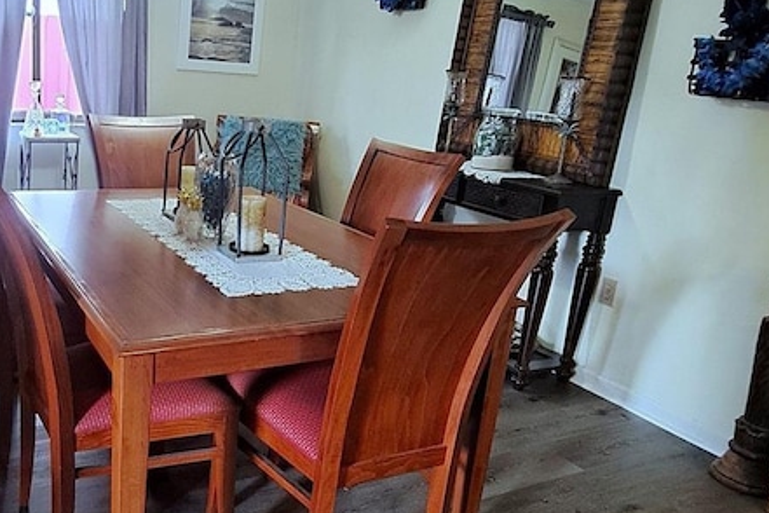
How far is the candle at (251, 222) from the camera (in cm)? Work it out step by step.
Endpoints: (253, 192), (251, 253)
Actual span ≈ 16.3 cm
Span in pixels = √((253 − 251)² + (253 − 192)²) = 61 px
Focal length ≈ 760 px
Distance = focal length × actual span / span in pixels = 760 × 16.3 / 61 = 203.1 cm
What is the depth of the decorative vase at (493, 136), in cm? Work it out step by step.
Endpoints: (495, 108), (495, 170)
Actual span ≈ 29.5 cm
Span in pixels = 170 − 108 = 62 px
Distance = focal length × actual span / span in pixels = 760 × 29.5 / 62 = 361.6 cm
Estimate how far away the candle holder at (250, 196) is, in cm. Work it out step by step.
Endpoints: (253, 119), (251, 256)
Actual span ≈ 37.1 cm
Span in pixels = √((253 − 251)² + (256 − 119)²) = 137 px
Distance = focal length × actual span / span in pixels = 760 × 37.1 / 137 = 205.8 cm
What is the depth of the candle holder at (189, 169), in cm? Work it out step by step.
Endpoints: (182, 119), (173, 217)
Actual span ≈ 31.8 cm
Span in pixels = √((182 − 173)² + (217 − 119)²) = 98 px
Distance = focal length × actual span / span in pixels = 760 × 31.8 / 98 = 246.6 cm
